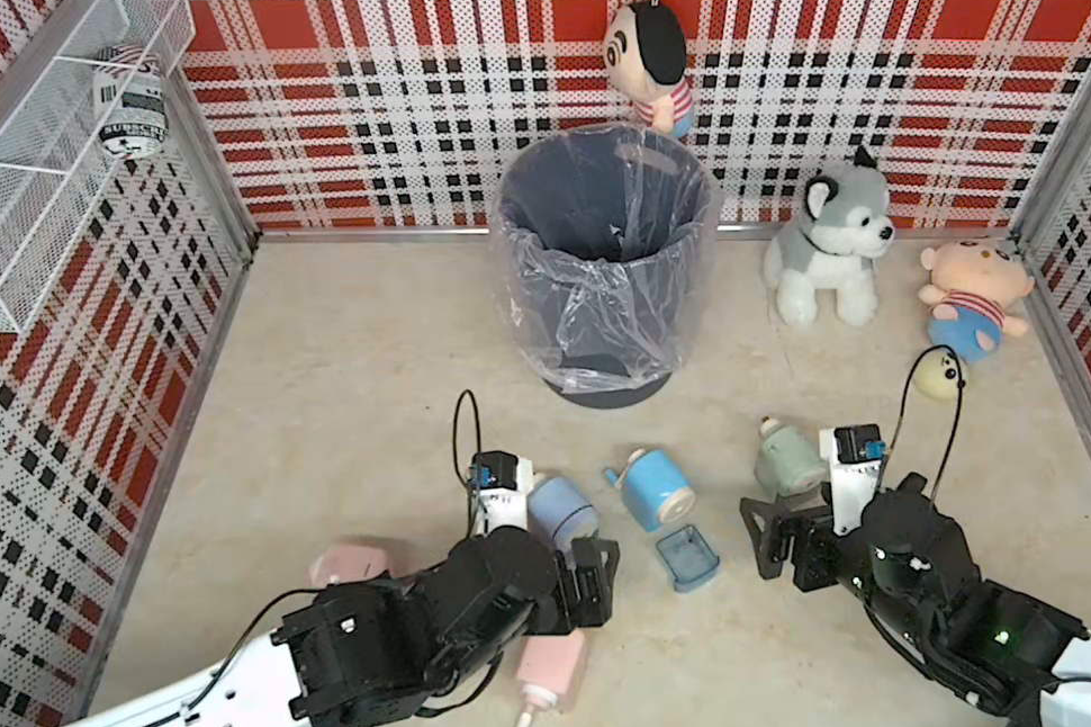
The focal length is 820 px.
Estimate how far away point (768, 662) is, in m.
0.849
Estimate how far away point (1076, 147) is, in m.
1.119
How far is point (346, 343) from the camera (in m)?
1.111
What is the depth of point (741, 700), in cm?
83.1
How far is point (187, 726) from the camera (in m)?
0.467
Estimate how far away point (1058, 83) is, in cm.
108.6
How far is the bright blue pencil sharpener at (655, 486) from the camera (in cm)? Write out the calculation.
Physical size ≈ 8.9 cm
Opposite edges: (631, 452), (679, 520)
Size in the image = √((679 - 631)² + (520 - 452)²) = 83 px
Depth = focal length · physical size / size in the image = 820 · 8.9 / 83 = 87.9 cm
